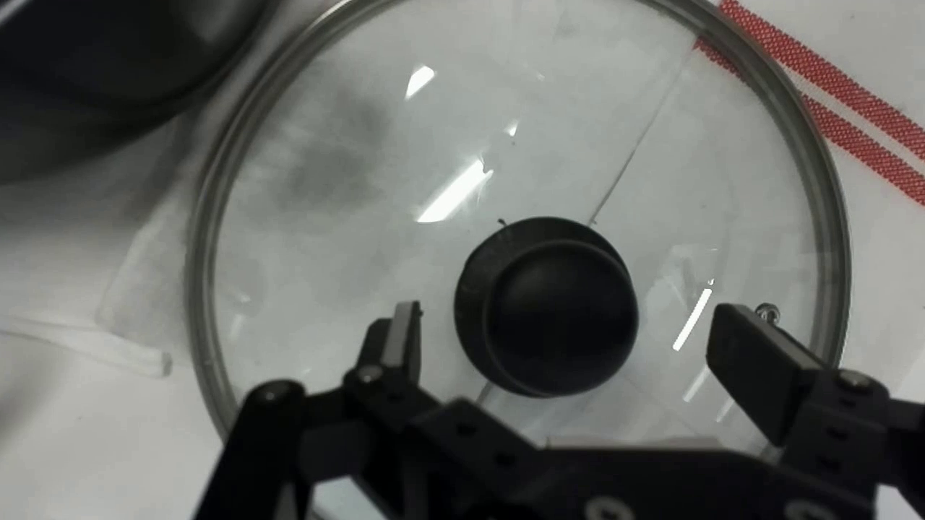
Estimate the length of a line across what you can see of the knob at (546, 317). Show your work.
Physical span ≈ 6.3 cm
Opposite edges: (530, 218), (559, 396)
Span in pixels = √((559 - 530)² + (396 - 218)²) = 180 px
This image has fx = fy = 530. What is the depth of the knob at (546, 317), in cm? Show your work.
Depth = focal length × physical span / span in pixels = 530 × 6.3 / 180 = 18.6 cm
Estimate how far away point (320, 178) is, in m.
0.204
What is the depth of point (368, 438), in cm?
11.2
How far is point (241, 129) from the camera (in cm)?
19.8
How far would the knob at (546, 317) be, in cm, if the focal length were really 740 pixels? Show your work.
Depth = focal length × physical span / span in pixels = 740 × 6.3 / 180 = 25.9 cm
